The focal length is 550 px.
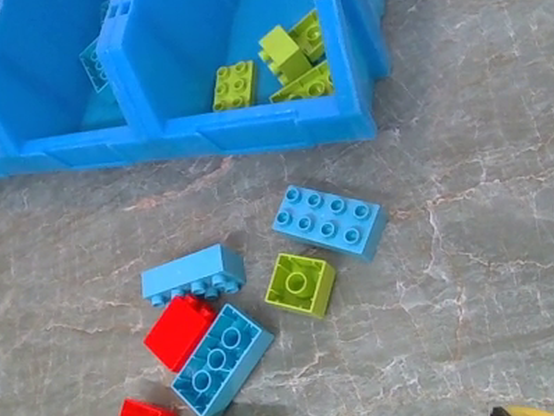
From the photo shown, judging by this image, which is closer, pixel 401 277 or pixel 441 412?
pixel 441 412

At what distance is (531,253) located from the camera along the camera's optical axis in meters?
0.299

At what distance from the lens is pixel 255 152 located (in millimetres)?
377

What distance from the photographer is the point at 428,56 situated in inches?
14.76

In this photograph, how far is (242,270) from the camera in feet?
1.206

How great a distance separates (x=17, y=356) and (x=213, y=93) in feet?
0.889

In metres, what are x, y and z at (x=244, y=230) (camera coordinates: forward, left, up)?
(0.384, 0.024, -0.016)

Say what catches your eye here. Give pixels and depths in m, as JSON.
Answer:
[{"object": "table", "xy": [508, 107], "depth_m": 0.337}, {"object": "bins", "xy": [202, 138], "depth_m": 0.370}, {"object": "loose legos", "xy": [220, 361], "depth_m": 0.338}]

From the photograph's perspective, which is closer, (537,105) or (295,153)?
(537,105)

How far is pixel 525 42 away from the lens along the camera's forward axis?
13.73 inches

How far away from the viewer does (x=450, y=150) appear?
0.342m

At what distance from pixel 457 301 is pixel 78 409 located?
0.275m

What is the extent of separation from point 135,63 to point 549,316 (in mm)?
283

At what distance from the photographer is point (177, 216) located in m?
0.415

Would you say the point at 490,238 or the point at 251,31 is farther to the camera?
the point at 251,31

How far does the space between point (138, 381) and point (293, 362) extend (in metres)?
0.118

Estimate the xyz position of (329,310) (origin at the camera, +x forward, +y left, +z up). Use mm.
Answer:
(334, -31, -63)

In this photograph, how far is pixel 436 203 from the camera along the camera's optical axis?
332mm
